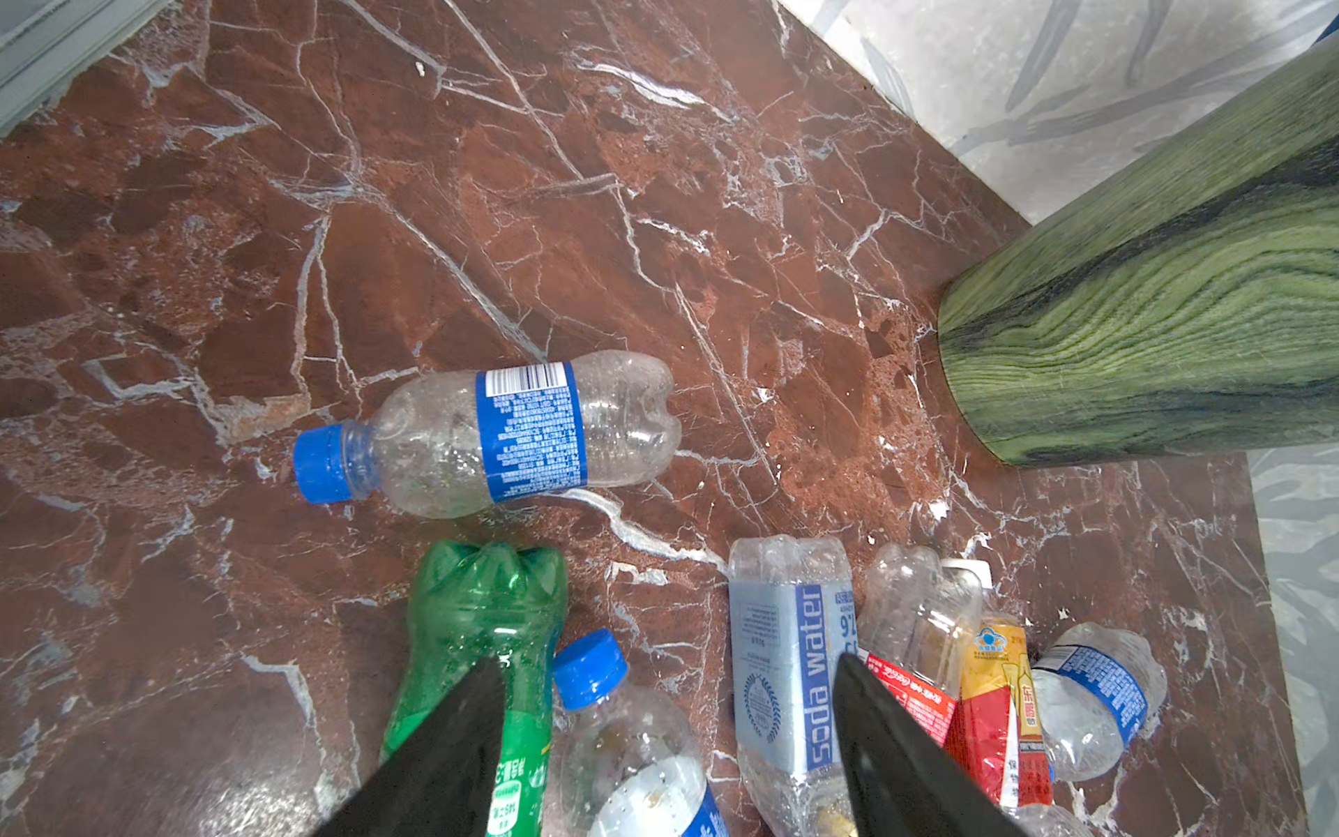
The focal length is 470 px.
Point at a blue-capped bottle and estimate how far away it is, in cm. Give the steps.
Location: (471, 440)
Edges: (294, 471), (666, 408)
Apparent span = √((666 - 294)² + (471 - 408)²) = 377 px
Physical span ≈ 15.2 cm
Distance = focal length · physical span / apparent span = 470 · 15.2 / 377 = 18.9 cm
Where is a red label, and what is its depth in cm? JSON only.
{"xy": [918, 695], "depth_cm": 24.7}
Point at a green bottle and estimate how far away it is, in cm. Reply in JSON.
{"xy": [490, 594], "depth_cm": 17.9}
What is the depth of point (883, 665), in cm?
25.6
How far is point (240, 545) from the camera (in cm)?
19.5
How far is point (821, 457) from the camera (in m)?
0.333
